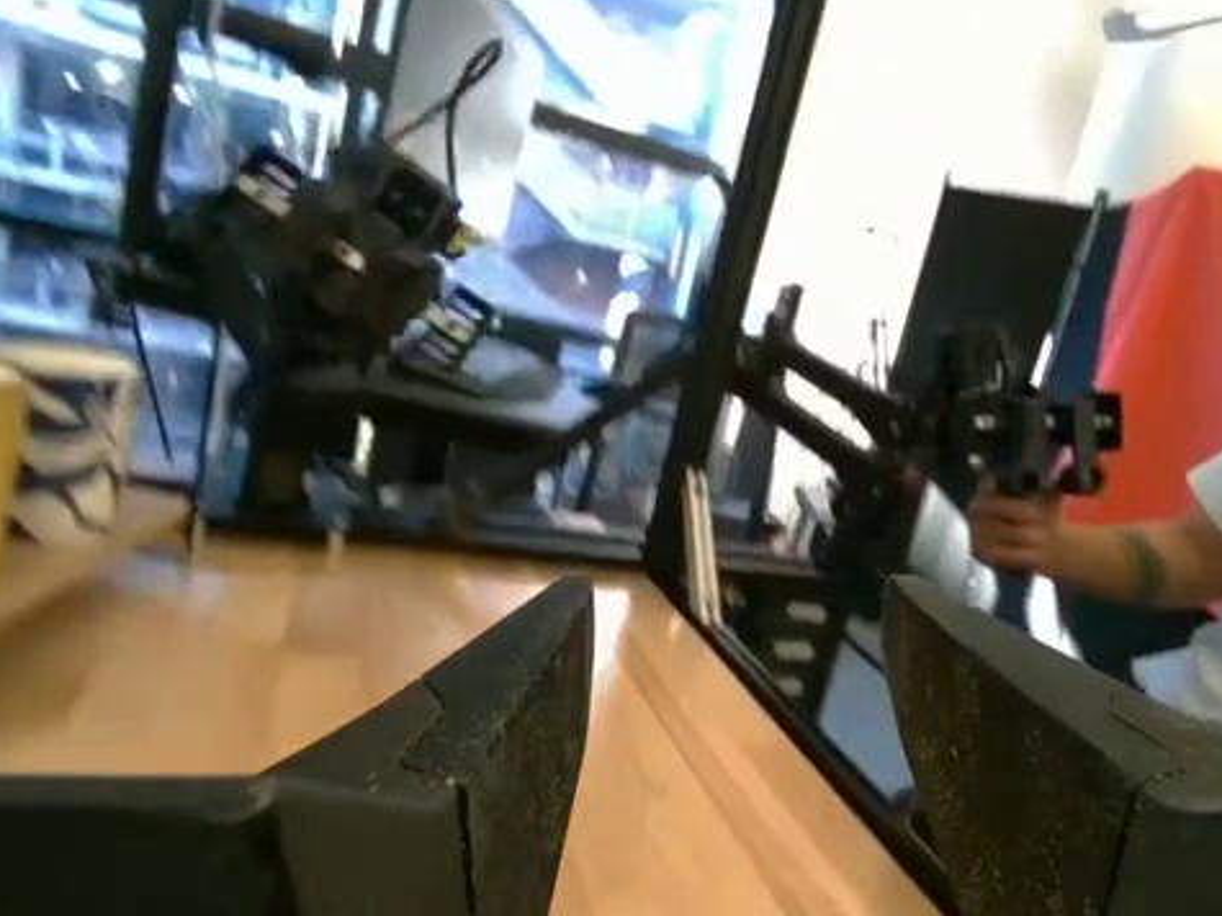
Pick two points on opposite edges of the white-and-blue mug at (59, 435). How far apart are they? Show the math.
Actual span ≈ 12.2 cm
Edges: (59, 343), (59, 544)
Span in the image = 544 − 343 = 201 px
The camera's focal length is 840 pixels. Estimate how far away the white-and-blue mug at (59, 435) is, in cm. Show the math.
Depth = focal length × actual span / span in the image = 840 × 12.2 / 201 = 51.0 cm
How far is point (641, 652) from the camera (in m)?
0.676
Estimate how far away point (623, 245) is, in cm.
390.2
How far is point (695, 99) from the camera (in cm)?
390.4
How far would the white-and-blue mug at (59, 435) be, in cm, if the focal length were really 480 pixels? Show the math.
Depth = focal length × actual span / span in the image = 480 × 12.2 / 201 = 29.1 cm
